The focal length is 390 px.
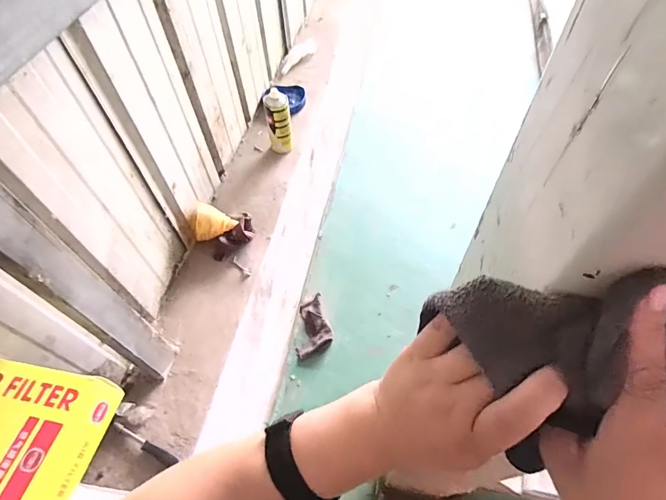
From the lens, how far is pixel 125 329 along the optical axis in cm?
63.7

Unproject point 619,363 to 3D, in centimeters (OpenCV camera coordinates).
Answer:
(12.5, 4.9, 17.2)

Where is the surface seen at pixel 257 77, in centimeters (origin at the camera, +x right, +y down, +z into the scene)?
(-22.1, -50.0, 114.3)

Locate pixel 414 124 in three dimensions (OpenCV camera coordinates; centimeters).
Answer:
(49.0, -75.4, 236.7)

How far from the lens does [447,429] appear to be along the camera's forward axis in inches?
9.15

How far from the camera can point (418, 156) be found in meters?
2.46

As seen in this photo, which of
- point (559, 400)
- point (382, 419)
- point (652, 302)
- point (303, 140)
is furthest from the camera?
point (303, 140)

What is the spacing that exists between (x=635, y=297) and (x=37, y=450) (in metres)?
0.53

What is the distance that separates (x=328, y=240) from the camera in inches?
68.19

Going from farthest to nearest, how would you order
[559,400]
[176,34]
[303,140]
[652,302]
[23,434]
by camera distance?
[303,140]
[176,34]
[23,434]
[559,400]
[652,302]

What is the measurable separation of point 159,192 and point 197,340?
31.5 cm

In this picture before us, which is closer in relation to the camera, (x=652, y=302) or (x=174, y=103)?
(x=652, y=302)

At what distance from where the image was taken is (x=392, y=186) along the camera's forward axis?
2502 millimetres

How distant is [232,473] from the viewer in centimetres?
28.1

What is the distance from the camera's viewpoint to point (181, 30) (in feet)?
2.52

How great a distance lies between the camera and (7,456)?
0.40 m

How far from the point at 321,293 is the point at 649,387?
138.8cm

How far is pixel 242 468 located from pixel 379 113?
235.7 cm

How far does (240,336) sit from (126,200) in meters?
0.36

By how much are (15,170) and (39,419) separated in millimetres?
294

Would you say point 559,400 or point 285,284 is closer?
point 559,400

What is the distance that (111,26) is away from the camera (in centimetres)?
59.1

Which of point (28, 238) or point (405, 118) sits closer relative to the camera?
point (28, 238)
